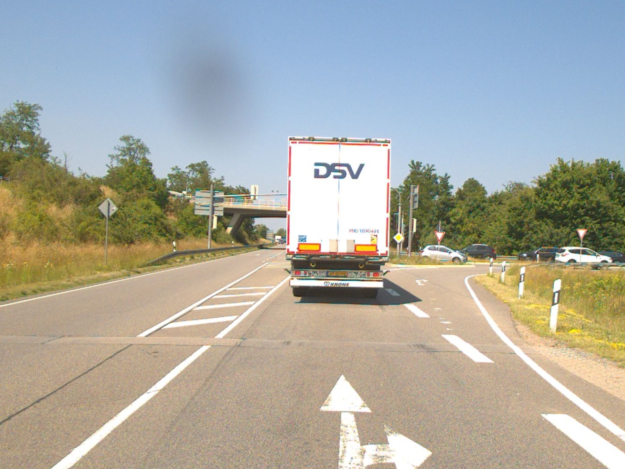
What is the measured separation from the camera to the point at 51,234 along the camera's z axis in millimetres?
36179

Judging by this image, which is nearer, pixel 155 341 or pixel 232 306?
pixel 155 341

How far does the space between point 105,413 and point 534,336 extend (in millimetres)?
9050

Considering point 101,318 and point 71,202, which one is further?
point 71,202

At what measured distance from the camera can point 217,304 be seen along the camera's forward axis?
18.2m

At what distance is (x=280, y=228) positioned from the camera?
18675 mm

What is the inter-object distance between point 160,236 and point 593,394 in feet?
178

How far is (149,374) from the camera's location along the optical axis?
8620 mm

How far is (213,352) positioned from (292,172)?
9.09m

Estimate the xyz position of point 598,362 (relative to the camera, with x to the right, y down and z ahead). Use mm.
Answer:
(3860, 1647, 10063)

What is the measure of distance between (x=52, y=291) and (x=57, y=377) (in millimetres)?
14229

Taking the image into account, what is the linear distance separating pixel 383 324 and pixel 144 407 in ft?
26.8

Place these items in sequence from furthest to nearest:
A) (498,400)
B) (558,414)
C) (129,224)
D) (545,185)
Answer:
(545,185) → (129,224) → (498,400) → (558,414)

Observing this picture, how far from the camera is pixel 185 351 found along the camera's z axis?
1047cm

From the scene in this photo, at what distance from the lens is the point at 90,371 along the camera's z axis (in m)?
8.72

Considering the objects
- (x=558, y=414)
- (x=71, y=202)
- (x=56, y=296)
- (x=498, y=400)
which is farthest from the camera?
(x=71, y=202)

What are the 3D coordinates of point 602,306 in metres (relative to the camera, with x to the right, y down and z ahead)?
(7.06, 1.67, 18.17)

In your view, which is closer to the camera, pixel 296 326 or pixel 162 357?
pixel 162 357

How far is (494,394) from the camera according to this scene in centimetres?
778

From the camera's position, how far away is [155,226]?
61.0 metres

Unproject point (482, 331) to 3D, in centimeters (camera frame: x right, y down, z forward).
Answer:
(304, 166, 1349)

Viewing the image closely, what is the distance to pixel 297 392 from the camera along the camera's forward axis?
304 inches

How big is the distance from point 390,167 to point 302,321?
5448mm
